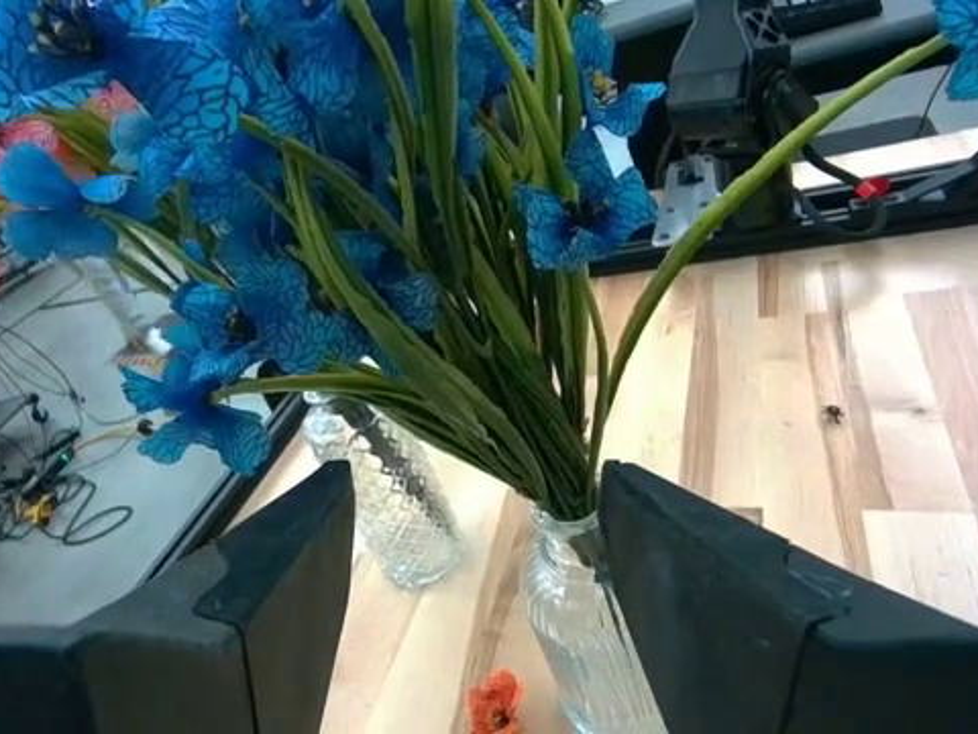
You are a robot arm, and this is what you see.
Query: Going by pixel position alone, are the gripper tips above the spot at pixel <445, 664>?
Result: Yes.
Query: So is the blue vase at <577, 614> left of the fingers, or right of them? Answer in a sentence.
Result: To line up with the blue vase at <577, 614>, the gripper must shift right.
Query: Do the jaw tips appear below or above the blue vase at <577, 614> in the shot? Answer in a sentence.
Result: In the shot, the jaw tips are above the blue vase at <577, 614>.
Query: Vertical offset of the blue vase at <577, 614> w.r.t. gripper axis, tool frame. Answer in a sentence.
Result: Relative to where the jaws point in the wrist view, the blue vase at <577, 614> is 102 mm down.
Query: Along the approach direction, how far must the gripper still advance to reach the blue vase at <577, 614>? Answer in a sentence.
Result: Along where the gripper points, the separation between its tips and the blue vase at <577, 614> is 90 mm.
